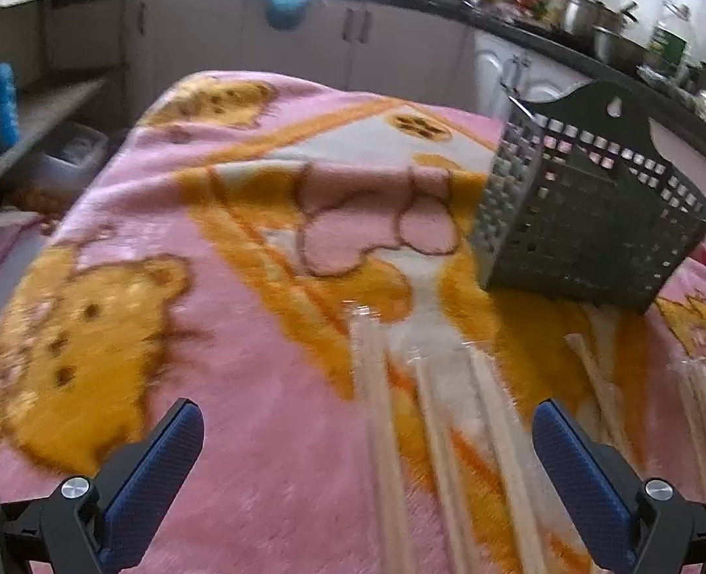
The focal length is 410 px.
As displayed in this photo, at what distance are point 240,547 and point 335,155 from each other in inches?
13.90

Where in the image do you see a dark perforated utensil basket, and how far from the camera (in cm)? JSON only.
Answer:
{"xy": [582, 217], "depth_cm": 23.7}

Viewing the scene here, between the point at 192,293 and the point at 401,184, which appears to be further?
the point at 401,184

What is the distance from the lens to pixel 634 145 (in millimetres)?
262

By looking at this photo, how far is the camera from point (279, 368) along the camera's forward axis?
0.666 ft

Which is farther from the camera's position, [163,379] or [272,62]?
[272,62]

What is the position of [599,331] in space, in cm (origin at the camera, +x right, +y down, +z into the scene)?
(18.7, 3.4, 26.7)

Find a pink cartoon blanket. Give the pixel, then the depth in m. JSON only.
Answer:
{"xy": [104, 347], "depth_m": 0.188}

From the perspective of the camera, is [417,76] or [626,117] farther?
[417,76]

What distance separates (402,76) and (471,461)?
5.012ft

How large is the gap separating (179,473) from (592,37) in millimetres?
1531

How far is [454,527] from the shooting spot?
15.2cm

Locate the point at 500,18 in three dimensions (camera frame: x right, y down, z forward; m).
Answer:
(0.536, -1.002, 1.193)

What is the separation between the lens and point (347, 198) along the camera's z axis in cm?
33.1

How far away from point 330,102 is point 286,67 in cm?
99.6

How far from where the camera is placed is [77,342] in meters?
0.187

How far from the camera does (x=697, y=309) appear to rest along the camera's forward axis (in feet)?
1.047

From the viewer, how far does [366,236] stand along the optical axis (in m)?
0.300

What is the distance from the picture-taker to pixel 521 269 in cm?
27.2
